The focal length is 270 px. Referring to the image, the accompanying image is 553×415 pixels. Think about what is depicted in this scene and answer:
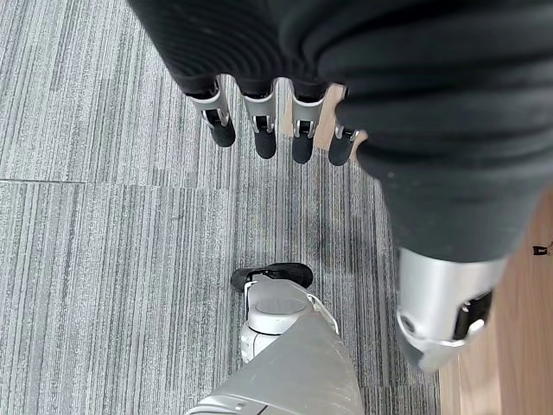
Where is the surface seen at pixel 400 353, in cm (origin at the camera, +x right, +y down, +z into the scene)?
(27.5, 30.8, 63.7)

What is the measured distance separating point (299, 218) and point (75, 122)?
56.3cm

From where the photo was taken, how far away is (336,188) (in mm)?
675

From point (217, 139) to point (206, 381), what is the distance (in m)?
0.566

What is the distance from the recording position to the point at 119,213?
0.603 m

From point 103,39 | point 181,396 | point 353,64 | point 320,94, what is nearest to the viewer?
point 353,64

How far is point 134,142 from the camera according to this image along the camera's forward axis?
0.633 m

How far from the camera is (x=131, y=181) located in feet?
2.026

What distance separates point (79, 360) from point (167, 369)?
172 millimetres

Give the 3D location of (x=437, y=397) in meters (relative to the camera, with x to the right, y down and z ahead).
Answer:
(0.360, 0.410, 0.634)

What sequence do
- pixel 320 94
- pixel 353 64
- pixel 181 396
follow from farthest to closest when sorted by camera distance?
pixel 181 396, pixel 320 94, pixel 353 64

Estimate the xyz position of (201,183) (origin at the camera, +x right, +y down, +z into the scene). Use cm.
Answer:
(-19.3, -9.1, 63.6)

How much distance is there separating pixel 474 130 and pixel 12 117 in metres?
0.885

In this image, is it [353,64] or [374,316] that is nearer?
[353,64]

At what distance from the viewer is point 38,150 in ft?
1.977

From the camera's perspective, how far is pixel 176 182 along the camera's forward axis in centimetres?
62.9

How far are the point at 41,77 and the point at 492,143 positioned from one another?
902 millimetres

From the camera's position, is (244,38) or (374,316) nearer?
(244,38)

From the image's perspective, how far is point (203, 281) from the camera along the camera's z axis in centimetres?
60.1

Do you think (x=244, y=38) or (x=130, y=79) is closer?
(x=244, y=38)

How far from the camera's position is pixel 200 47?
73mm

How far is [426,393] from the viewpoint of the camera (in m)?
0.632

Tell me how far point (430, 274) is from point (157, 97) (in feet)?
2.462
